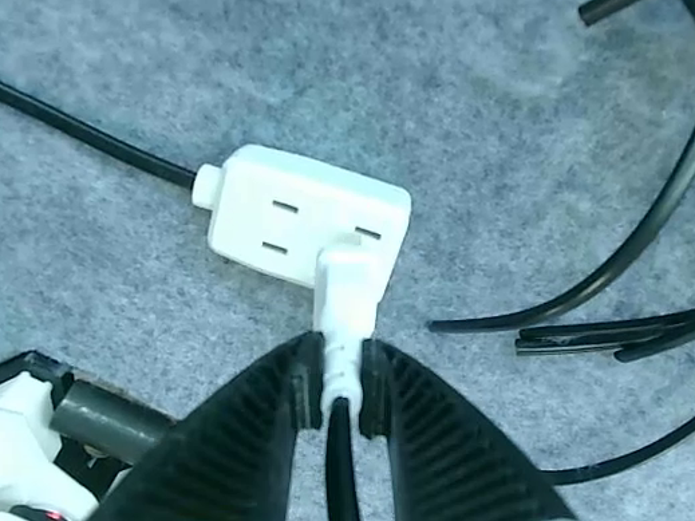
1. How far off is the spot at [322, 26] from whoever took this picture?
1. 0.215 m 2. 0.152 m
2
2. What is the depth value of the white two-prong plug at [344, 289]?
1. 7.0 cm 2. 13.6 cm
2
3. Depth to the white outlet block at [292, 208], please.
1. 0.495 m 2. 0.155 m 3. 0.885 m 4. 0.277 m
2
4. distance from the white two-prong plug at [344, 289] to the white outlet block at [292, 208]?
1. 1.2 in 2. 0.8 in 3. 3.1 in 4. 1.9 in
1
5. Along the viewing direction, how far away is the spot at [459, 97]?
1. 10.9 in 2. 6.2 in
2
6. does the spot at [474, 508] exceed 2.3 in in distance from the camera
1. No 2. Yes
2
